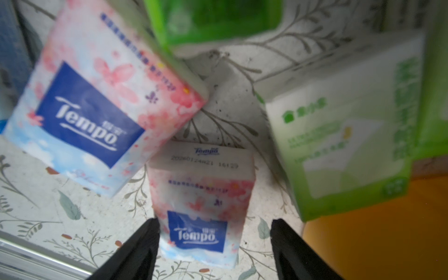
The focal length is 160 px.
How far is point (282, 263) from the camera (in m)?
0.09
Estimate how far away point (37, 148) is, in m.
0.07
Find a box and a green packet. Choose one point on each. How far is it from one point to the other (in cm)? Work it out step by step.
Box: at (201, 177), depth ≈ 7.6 cm
Green packet: at (339, 104), depth ≈ 6.0 cm
Offset in the image plane ≈ 6.3 cm
Depth offset = 7.6 - 6.0 = 1.6 cm
Total distance = √(offset in the image plane² + depth offset²) = √(6.3² + 1.6²) = 6.5 cm
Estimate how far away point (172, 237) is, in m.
0.10
